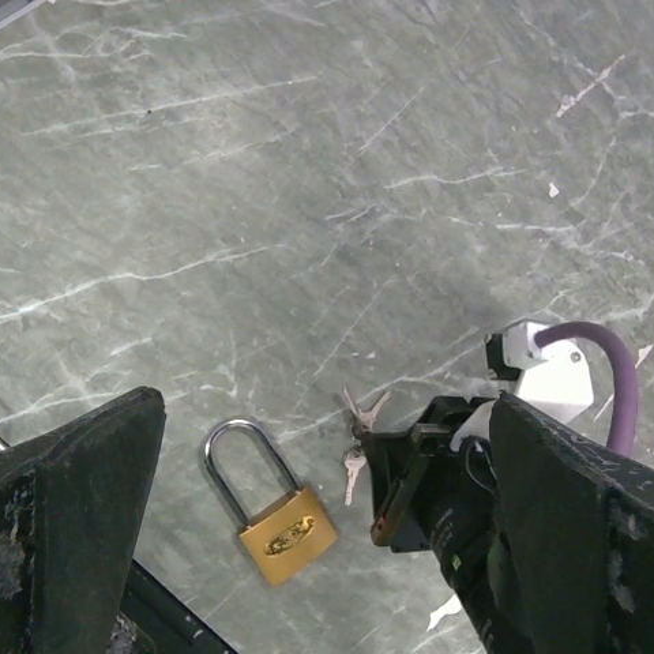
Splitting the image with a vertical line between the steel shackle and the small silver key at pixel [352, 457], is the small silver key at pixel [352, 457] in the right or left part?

Right

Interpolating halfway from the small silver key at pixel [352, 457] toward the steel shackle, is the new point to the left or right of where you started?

Left

